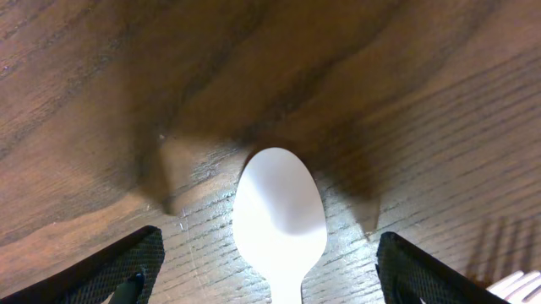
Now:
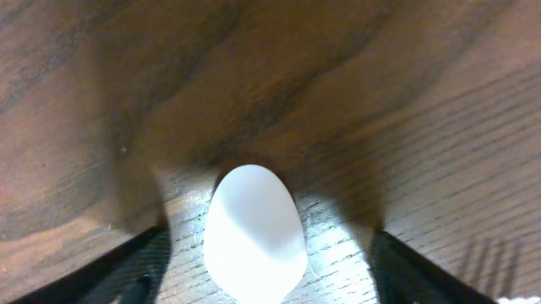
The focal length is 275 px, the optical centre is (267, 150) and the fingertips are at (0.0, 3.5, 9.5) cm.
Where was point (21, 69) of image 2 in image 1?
[77, 69]
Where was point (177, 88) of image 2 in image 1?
[209, 80]
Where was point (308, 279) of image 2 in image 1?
[328, 257]
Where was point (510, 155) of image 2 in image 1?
[522, 134]
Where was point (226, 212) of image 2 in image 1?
[253, 193]
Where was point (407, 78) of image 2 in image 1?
[417, 63]
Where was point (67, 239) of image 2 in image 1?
[111, 220]
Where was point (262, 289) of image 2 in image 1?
[286, 264]
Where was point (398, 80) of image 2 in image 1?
[408, 66]
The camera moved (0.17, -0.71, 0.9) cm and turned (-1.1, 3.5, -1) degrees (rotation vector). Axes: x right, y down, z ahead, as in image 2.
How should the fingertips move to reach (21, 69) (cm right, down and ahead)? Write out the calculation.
Same point in image 1: (77, 69)
Lens distortion: small
Without the rotation = (77, 69) rotated by (1.1, -3.5, 1) degrees = (51, 56)
Parallax in x = 51 - 21 = 30 px
Pixels from centre = 51 - 267 = -216 px
Depth = (focal length * move right - pixels from centre * move ahead) / parallax = (275 * 0.17 - (-216) * 0.9) / 30 = (46.75 - (-194.4)) / 30 = 241.15 / 30 = 8.0 cm
Right of the camera = (x - centre x) * depth / focal length = (21 - 267) * 8.0 / 275 = -7.2 cm
Down from the camera = (y - centre y) * depth / focal length = (69 - 150) * 8.0 / 275 = -2.4 cm
Offset = (right, down, depth) - fingertips = (-7.2, -2.4, 8.0) - (0.0, 3.5, 9.5) = (-7.2, -5.9, -1.5) cm
Is that point where the fingertips would close? no
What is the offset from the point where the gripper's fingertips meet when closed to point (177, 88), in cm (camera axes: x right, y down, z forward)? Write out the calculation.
Same point in image 1: (209, 80)
Lens distortion: small
Without the rotation = (209, 80) rotated by (1.1, -3.5, 1) degrees = (192, 72)
Parallax in y = 72 - 88 = -16 px
Pixels from centre = 72 - 150 = -78 px
Depth = (focal length * move down - pixels from centre * move ahead) / parallax = (275 * (-0.71) - (-78) * 0.9) / (-16) = (-195.25 - (-70.2)) / (-16) = -125.05 / (-16) = 7.8 cm
Right of the camera = (x - centre x) * depth / focal length = (177 - 267) * 7.8 / 275 = -2.6 cm
Down from the camera = (y - centre y) * depth / focal length = (88 - 150) * 7.8 / 275 = -1.8 cm
Offset = (right, down, depth) - fingertips = (-2.6, -1.8, 7.8) - (0.0, 3.5, 9.5) = (-2.6, -5.3, -1.7) cm
Is that point where the fingertips would close? no
